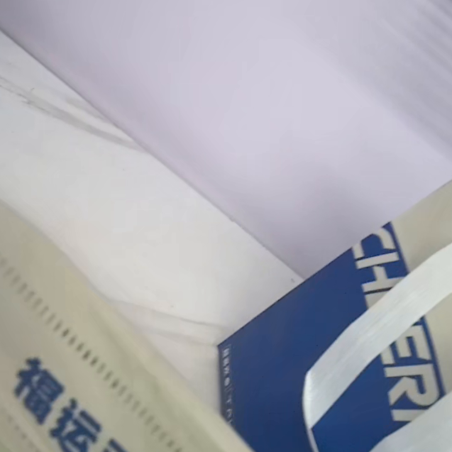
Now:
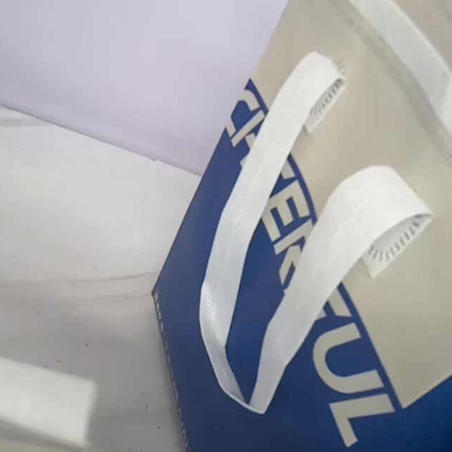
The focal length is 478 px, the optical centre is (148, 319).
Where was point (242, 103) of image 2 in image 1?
[375, 237]
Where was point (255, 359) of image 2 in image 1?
out of view
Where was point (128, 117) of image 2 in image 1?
[219, 175]
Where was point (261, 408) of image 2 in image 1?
out of view
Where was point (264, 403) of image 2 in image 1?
out of view
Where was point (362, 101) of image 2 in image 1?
out of view
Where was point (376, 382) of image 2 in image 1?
out of view
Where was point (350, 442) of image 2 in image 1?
out of view
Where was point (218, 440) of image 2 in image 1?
out of view
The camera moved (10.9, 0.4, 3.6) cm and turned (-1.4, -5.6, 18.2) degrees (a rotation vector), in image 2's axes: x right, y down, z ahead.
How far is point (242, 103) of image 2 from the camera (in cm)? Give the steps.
In image 1: (375, 237)
Lens distortion: small, but non-square pixels can throw off triangulation
Depth ≈ 28.0 cm
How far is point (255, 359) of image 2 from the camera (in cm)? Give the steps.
In image 1: out of view, so can't triangulate
Depth ≈ 23.4 cm
